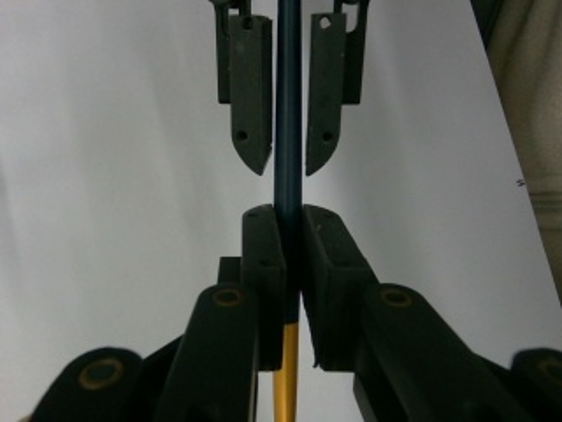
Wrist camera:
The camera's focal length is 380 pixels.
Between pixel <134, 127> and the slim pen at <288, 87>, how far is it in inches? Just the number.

5.3

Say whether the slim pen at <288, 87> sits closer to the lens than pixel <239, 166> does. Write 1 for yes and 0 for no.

1

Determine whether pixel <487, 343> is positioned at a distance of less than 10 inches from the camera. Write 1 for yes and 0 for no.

1

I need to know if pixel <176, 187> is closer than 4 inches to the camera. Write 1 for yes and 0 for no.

0

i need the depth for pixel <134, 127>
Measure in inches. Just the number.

7.8

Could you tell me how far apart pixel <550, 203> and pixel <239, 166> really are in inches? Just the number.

5.7

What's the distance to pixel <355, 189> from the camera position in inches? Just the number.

7.3

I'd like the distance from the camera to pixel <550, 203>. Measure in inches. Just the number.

7.1

